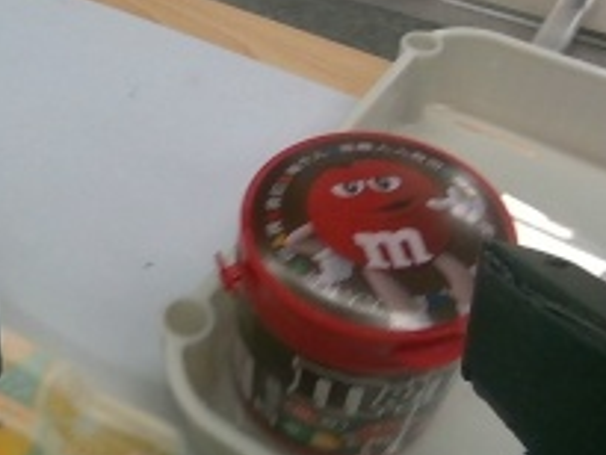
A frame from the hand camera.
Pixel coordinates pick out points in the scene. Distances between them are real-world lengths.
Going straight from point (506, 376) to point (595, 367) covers 1.5 cm.
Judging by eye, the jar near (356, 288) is 14.4 cm from the camera.
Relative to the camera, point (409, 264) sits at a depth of 14.8 cm.
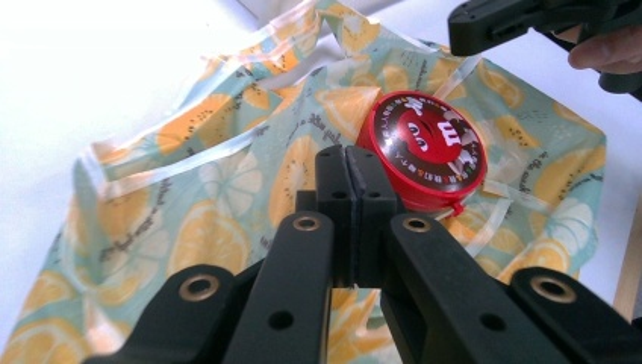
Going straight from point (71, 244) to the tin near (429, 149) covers 16.4 cm.
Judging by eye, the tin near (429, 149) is 15.6 cm from the camera.
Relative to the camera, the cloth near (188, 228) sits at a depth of 13.9 cm.
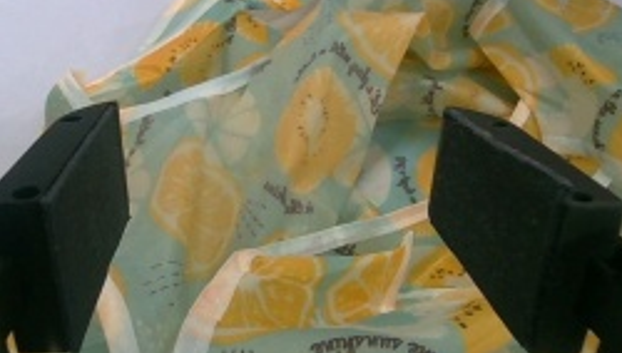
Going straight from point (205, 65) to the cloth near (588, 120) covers 17.4 cm.
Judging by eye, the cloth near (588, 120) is 25.9 cm from the camera.
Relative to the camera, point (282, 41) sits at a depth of 23.3 cm.
